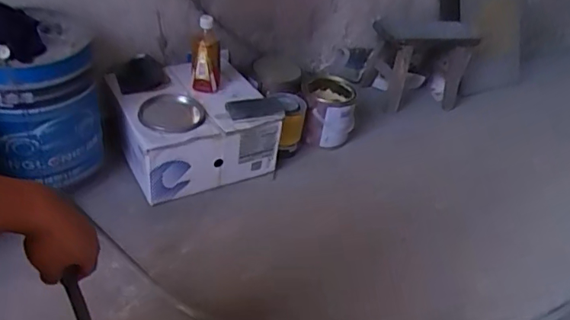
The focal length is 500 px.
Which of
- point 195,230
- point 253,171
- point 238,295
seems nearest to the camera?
point 238,295

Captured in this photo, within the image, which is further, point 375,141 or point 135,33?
point 375,141

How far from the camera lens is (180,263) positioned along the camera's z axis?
1029 mm

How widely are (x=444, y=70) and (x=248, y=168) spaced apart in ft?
2.748

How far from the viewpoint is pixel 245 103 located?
1.167m

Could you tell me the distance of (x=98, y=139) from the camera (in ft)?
3.720

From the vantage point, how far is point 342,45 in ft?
5.158

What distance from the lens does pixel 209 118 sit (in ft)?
3.696

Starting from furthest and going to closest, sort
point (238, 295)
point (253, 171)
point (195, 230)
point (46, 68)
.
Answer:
point (253, 171), point (195, 230), point (238, 295), point (46, 68)

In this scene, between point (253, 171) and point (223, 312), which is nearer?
point (223, 312)

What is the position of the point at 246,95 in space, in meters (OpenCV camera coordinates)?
(-0.095, -0.158, 1.225)

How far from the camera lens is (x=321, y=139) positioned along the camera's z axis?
1369 millimetres

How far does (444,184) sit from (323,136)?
35.2 cm

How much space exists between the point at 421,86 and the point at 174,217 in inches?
40.78

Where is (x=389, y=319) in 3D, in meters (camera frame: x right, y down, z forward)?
(0.200, 0.306, 0.956)

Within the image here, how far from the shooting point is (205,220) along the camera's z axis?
1.153 meters

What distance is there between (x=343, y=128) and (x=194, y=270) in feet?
1.906

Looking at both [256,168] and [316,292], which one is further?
[256,168]

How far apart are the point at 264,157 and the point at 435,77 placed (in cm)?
77.7

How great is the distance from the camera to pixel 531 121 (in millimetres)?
1540

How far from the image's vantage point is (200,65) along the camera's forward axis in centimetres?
118.3

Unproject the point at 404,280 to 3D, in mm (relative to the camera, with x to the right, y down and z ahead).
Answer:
(245, 248, 1023)

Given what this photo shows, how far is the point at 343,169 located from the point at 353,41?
0.459 m
